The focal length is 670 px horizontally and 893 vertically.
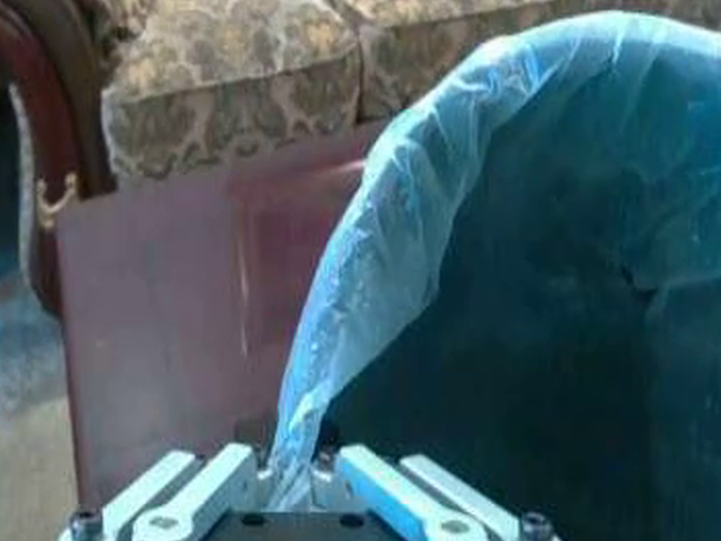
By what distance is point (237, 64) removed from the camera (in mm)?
1240

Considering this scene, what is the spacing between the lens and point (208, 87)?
1.219m

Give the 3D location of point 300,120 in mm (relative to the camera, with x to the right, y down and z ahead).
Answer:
(-122, -226, 1316)

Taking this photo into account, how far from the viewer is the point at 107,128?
1197mm

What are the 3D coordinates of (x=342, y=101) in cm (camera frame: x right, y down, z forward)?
(-4.2, -25.8, 134.7)

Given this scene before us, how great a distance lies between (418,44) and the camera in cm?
136.3

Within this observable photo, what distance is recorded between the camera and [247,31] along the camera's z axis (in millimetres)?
1278

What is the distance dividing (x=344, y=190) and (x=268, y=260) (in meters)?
0.143

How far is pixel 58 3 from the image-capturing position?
42.91 inches

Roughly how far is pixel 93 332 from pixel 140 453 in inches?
5.86

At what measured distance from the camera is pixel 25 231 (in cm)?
126.2

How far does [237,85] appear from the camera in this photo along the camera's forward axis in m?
1.238

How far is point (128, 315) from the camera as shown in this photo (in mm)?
703

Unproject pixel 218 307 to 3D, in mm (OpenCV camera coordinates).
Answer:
(-156, 29, 716)
